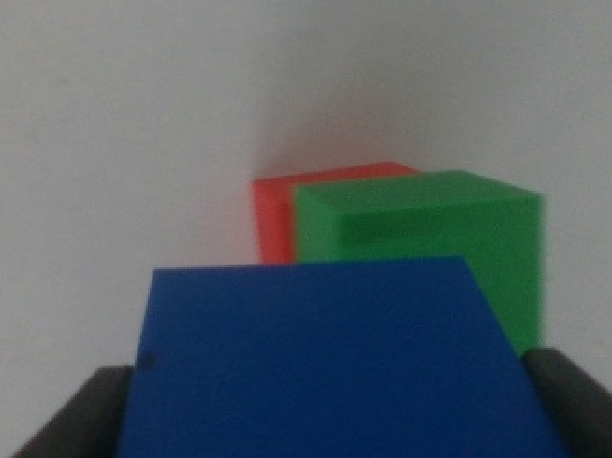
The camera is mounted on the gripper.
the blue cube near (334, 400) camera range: 4.0 inches
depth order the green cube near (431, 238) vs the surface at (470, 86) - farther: the surface at (470, 86)
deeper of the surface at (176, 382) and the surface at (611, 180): the surface at (611, 180)
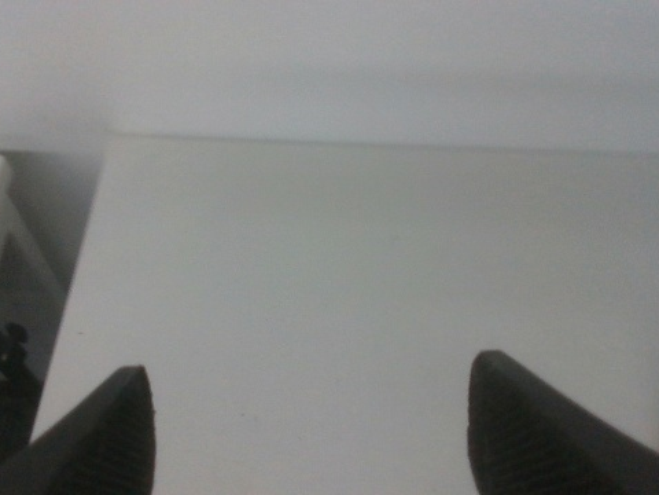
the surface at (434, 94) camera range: 23.7 inches
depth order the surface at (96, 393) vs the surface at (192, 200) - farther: the surface at (192, 200)
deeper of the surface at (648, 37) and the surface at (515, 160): the surface at (515, 160)
